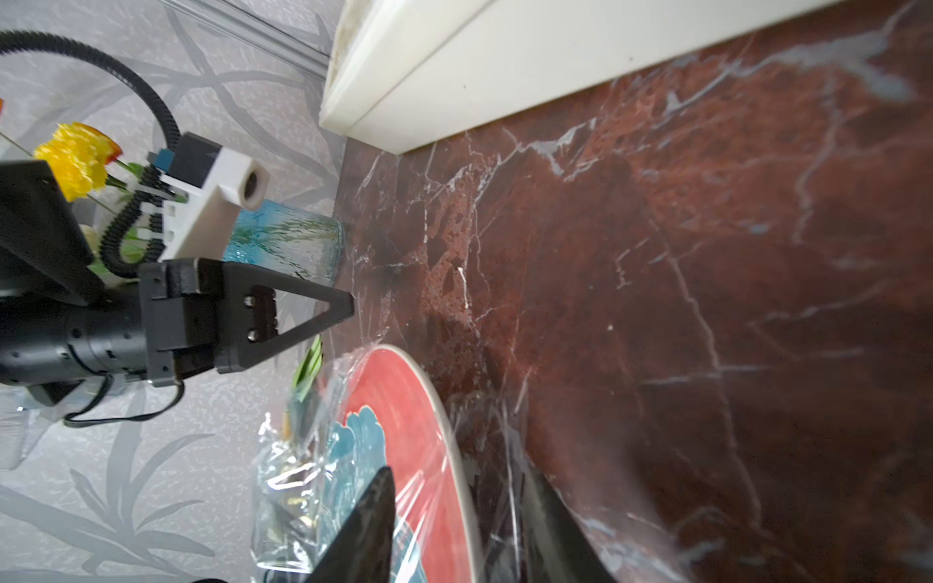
The remaining forward travel before the fingers are even with the plastic wrap @ (361, 421) is 4.6in.
The sideways correction needed to align the end effector with the plastic wrap @ (361, 421) is 2.9in to the left.
